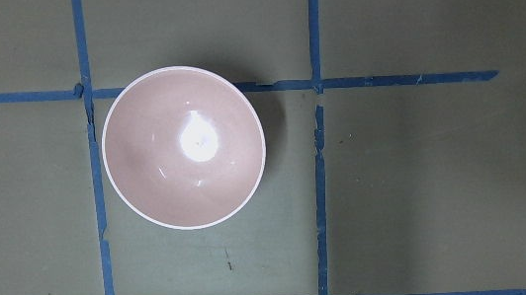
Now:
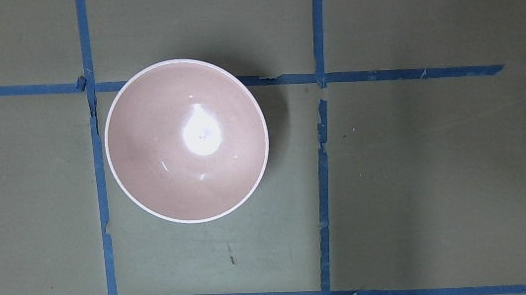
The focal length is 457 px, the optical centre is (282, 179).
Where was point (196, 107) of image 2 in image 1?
[193, 113]
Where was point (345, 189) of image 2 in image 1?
[342, 195]
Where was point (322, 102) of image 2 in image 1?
[319, 108]
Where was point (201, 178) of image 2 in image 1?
[198, 184]
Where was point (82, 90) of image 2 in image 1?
[79, 97]
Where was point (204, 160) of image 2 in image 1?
[201, 166]
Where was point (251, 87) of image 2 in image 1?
[248, 93]
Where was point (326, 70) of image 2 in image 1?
[323, 76]
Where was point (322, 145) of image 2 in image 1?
[319, 151]
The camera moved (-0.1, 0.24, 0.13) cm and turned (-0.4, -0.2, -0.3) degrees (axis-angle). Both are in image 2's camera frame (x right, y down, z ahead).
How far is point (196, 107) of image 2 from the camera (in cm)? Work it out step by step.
In image 1: (193, 113)
Lens distortion: small
With the camera's turn undone = (193, 113) rotated by (0.4, 0.2, 0.3) degrees = (195, 109)
Parallax in y = 109 - 107 = 2 px, too small to triangulate
Estimated depth: about 47.0 cm
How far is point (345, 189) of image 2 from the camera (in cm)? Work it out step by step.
In image 1: (342, 195)
Lens distortion: small
With the camera's turn undone = (342, 195) rotated by (0.4, 0.2, 0.3) degrees = (344, 192)
Parallax in y = 192 - 189 = 3 px, too small to triangulate
Estimated depth: about 48.9 cm
